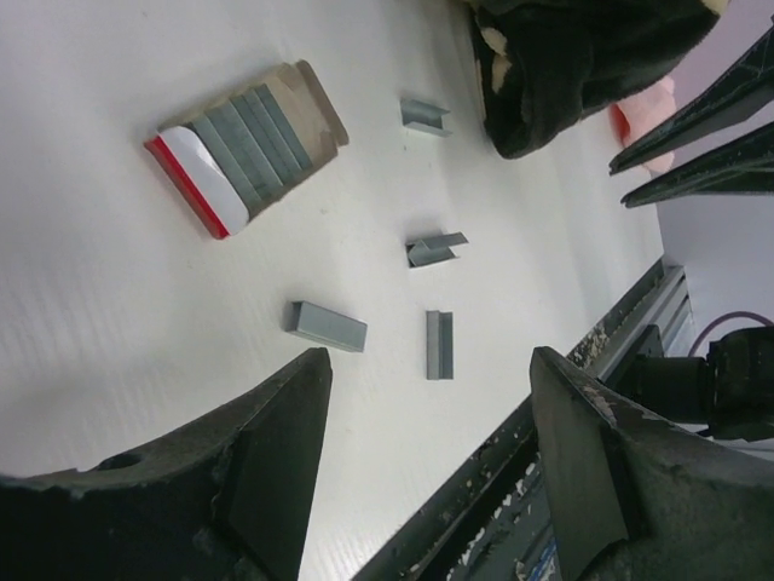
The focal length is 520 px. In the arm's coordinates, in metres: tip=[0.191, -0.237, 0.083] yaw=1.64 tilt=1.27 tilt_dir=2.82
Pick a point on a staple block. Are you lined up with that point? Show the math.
Staple block: at (319, 323)
Spot straight below the gripper: (269, 368)
Offset right in the picture ~ 0.017 m
Offset up in the picture ~ 0.018 m
Picture right, in the arm's axes = (cos(yaw), sin(yaw)) = (cos(1.64), sin(1.64)) = (-0.069, 0.998)
Picture up, in the arm's axes = (-sin(yaw), cos(yaw)) = (-0.998, -0.069)
Move = offset right * picture right + offset up * picture up = 0.017 * (-0.069, 0.998) + 0.018 * (-0.998, -0.069) = (-0.019, 0.016) m
Target = tip + move = (0.191, -0.237) + (-0.019, 0.016) = (0.172, -0.221) m
Distance to move = sqrt((-0.019)**2 + 0.016**2) = 0.025 m
Lined up (within 0.02 m)? 0.025 >= 0.02, so no
